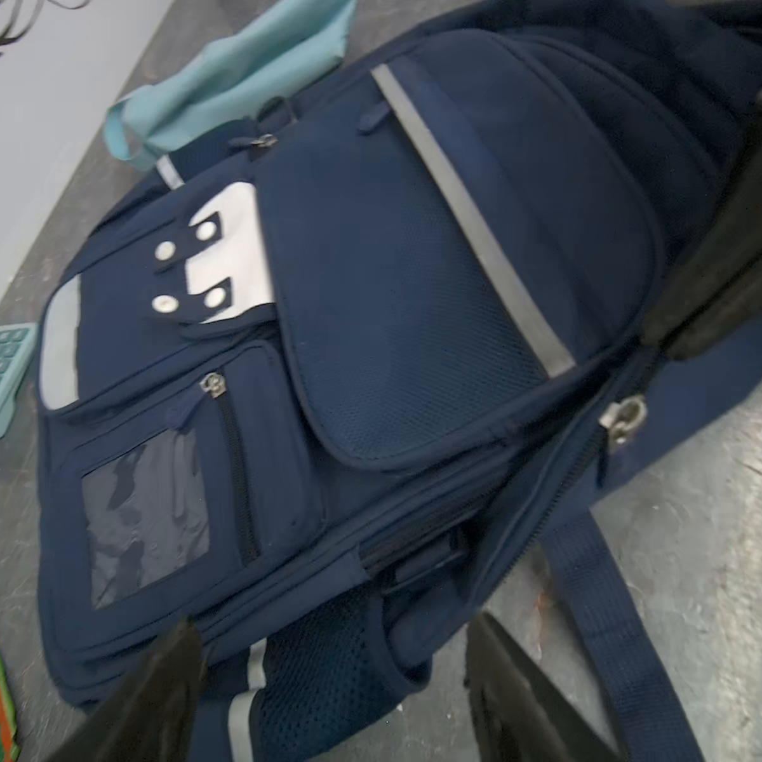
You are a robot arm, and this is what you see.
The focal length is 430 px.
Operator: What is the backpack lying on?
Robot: The backpack is lying on a grey floor.
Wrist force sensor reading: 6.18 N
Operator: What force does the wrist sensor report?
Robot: The wrist sensor reports a force of 6.18 N.
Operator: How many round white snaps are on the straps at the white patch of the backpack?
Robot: There are four round white snaps.
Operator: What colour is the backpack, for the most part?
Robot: The backpack is mostly navy blue.
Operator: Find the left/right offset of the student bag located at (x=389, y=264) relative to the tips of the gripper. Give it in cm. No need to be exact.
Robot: 3 right
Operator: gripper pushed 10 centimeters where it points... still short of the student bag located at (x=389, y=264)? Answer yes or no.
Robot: yes
